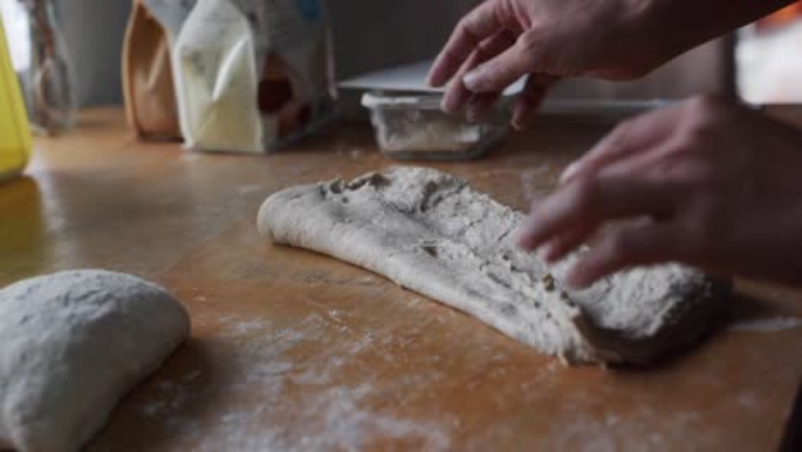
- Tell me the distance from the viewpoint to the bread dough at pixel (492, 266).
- 904 mm
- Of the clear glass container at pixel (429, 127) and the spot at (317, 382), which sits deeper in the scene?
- The clear glass container at pixel (429, 127)
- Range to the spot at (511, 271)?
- 896 mm
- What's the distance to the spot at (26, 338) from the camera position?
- 800 mm
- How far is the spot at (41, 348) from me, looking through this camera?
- 793 mm
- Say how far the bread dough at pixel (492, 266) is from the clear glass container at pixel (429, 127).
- 301 mm
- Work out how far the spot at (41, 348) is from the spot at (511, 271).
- 295 mm
